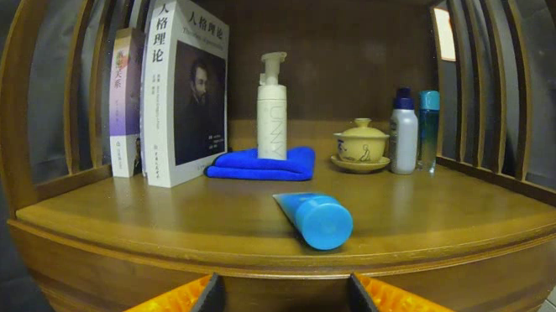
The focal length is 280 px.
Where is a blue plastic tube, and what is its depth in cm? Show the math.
Position in the image: (316, 219)
Endpoints: (294, 230), (338, 200)
Size in pixels = √((338 - 294)² + (230 - 200)²) = 53 px
Physical size ≈ 3.2 cm
Distance from the camera = focal length × physical size / size in pixels = 280 × 3.2 / 53 = 16.9 cm
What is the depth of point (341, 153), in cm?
39.7
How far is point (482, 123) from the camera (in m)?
0.323
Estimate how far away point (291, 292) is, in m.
0.141
